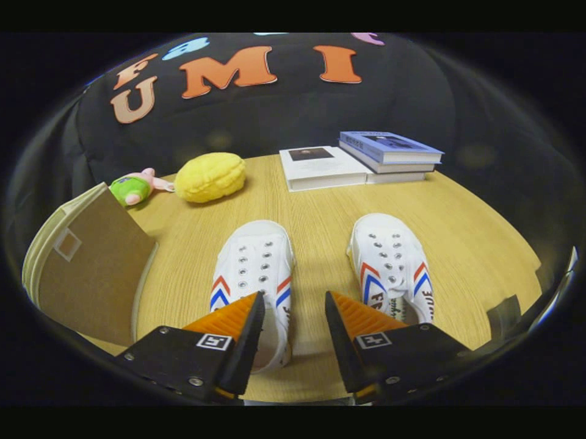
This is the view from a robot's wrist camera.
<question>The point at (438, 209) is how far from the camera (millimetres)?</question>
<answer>About 317 mm.</answer>
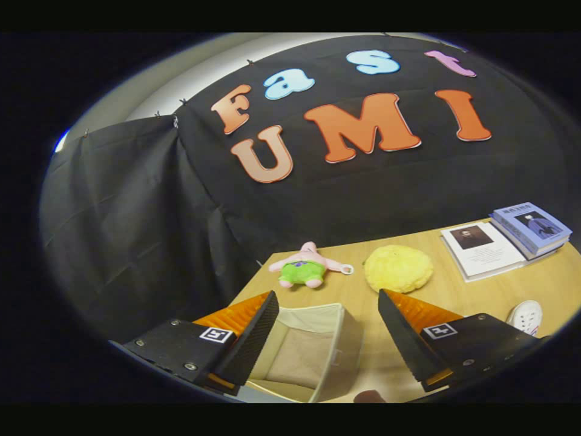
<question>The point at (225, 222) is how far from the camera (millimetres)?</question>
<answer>About 1142 mm.</answer>
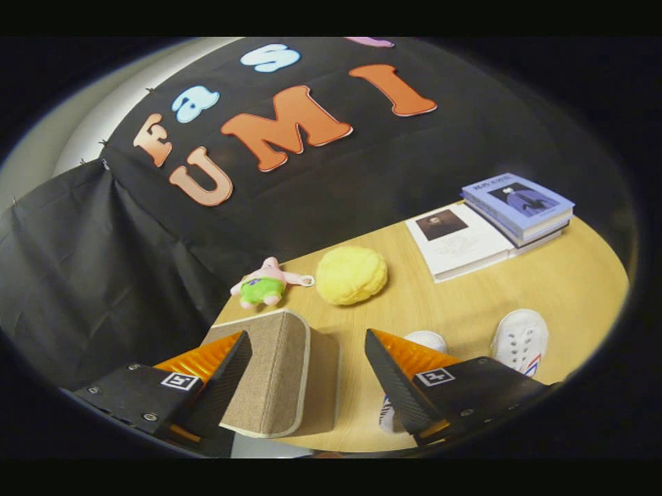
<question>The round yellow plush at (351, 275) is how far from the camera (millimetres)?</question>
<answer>About 435 mm.</answer>
